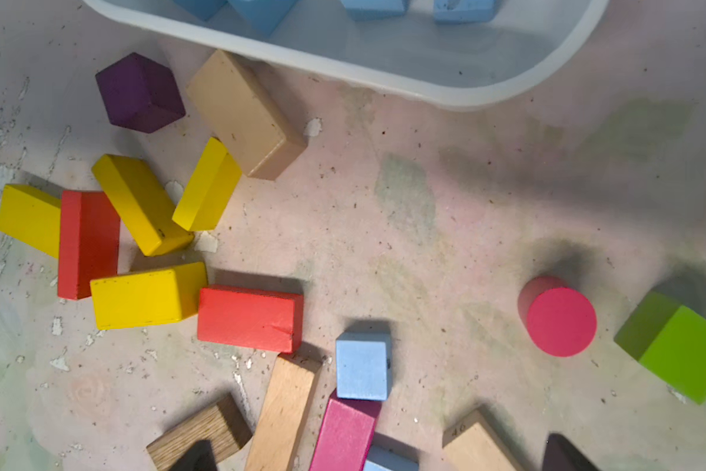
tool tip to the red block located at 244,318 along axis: 118 millimeters.
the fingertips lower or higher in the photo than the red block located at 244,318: Lower.
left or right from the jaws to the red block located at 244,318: Left.
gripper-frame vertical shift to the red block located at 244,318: Down: 57 millimeters.
